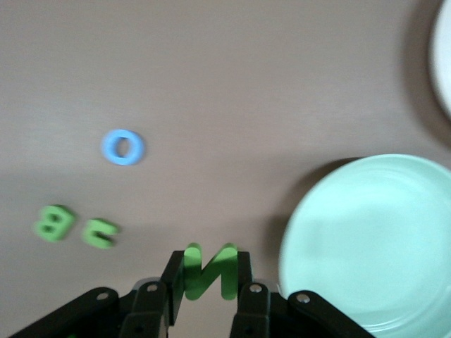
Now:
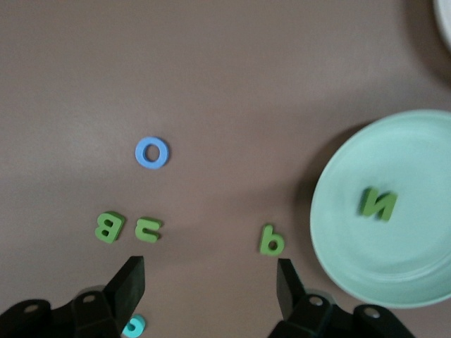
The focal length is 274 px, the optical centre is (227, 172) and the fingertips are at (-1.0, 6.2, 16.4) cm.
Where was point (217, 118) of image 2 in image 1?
[201, 124]
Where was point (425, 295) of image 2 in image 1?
out of view
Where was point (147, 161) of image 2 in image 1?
[116, 155]
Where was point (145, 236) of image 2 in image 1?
[95, 240]
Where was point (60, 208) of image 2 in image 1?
out of view
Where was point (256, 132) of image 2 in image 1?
[239, 147]
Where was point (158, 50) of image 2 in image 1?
[152, 42]
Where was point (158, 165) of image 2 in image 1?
[127, 161]
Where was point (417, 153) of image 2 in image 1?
[398, 201]
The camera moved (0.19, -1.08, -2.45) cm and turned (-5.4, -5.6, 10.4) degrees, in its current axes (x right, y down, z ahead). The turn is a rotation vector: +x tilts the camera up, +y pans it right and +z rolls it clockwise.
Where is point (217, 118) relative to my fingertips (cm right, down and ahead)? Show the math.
Match in image 1: (201, 124)
Lens distortion: small
Corrected for the turn = (201, 124) rotated by (5.4, 5.6, -10.4) degrees = (217, 101)
Shift in y = 101 - 118 = -17 px
Pixels from centre = 101 - 172 = -71 px
Depth = (focal length * move down - pixels from centre * move ahead) / shift = (274 * (-1.08) - (-71) * (-2.45)) / (-17) = (-295.92 - 173.95) / (-17) = -469.87 / (-17) = 27.6 cm
Right of the camera = (x - centre x) * depth / focal length = (217 - 227) * 27.6 / 274 = -1.0 cm
Down from the camera = (y - centre y) * depth / focal length = (118 - 172) * 27.6 / 274 = -5.4 cm
From the fingertips = (right, down, depth) - fingertips = (-1.0, -5.4, 27.6) - (-1.0, 6.2, 16.4) = (0.0, -11.6, 11.2) cm
Between the fingers? no
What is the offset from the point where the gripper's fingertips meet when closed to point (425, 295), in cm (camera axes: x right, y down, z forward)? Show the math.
Match in image 1: out of view, so can't triangulate
Estimated depth ≈ 28.3 cm
Right of the camera ≈ 20.7 cm
Down from the camera ≈ 12.9 cm
From the fingertips = (right, down, depth) - fingertips = (20.7, 12.9, 28.3) - (-1.0, 6.2, 16.4) = (21.7, 6.7, 11.9) cm
Between the fingers? no
